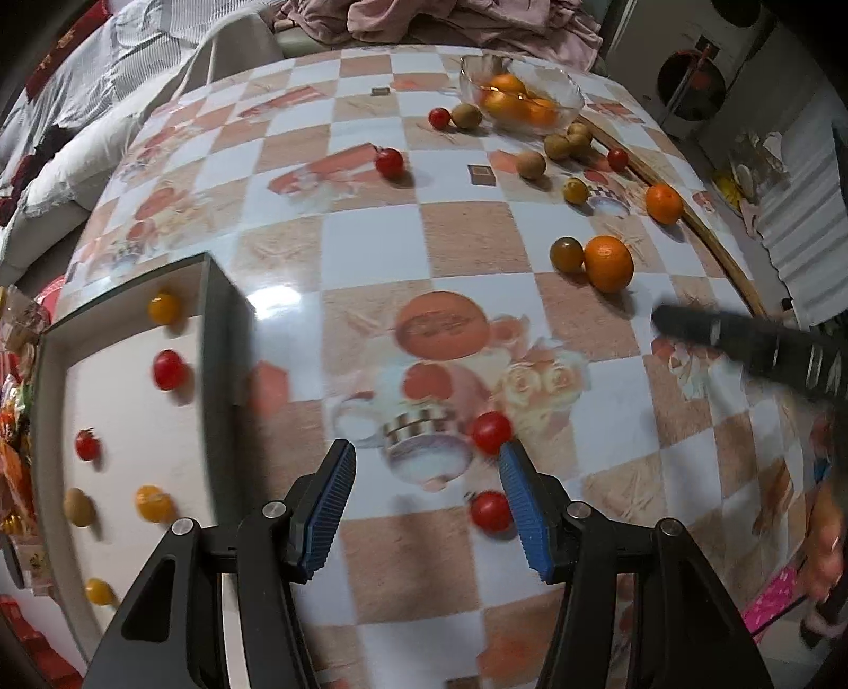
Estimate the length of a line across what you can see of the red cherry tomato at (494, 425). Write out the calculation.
True size ≈ 1.9 cm
Edges: (477, 446), (504, 415)
Size in pixels = sqrt((504 - 477)^2 + (446 - 415)^2) = 41 px
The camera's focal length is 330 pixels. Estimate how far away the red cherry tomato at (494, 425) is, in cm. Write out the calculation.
Distance from the camera = focal length * true size / size in pixels = 330 * 1.9 / 41 = 15.3 cm
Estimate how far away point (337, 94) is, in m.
0.26
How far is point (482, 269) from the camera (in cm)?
19.5
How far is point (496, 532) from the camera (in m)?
0.15
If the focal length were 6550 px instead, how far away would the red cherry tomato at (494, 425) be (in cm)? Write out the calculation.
Distance from the camera = focal length * true size / size in pixels = 6550 * 1.9 / 41 = 303.5 cm
